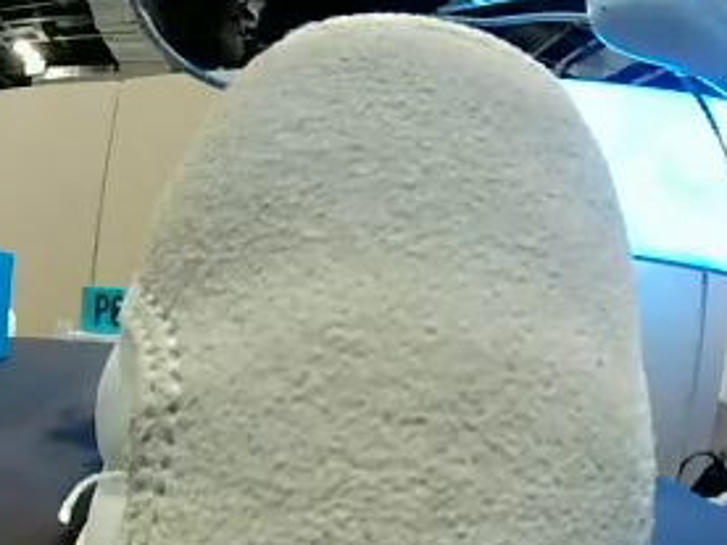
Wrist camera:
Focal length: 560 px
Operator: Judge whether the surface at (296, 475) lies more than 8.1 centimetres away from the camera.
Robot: no
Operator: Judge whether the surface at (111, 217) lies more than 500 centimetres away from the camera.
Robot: no
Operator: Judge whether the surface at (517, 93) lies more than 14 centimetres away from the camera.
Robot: no
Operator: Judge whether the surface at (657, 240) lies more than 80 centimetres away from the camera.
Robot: yes
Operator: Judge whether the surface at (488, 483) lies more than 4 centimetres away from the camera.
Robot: yes
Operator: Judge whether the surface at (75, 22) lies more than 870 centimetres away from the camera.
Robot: no
